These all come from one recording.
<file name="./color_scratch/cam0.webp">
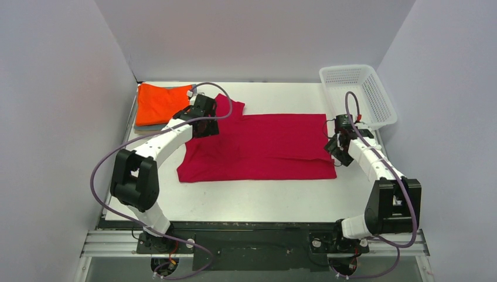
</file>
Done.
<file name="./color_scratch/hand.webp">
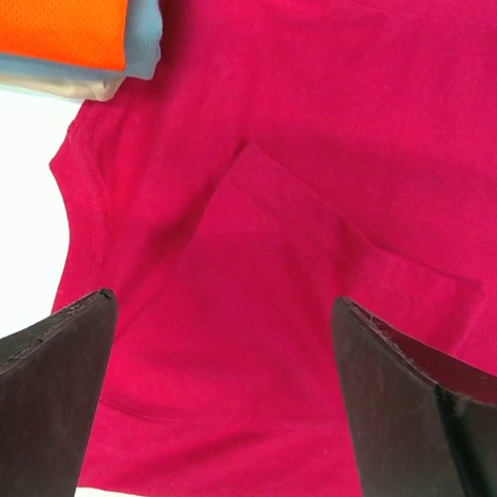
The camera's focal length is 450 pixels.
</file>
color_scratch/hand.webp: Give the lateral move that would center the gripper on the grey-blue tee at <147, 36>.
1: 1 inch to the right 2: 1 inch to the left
2
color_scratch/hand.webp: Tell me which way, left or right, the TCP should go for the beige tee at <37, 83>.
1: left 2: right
1
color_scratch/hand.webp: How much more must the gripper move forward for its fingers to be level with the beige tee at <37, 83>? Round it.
4 inches
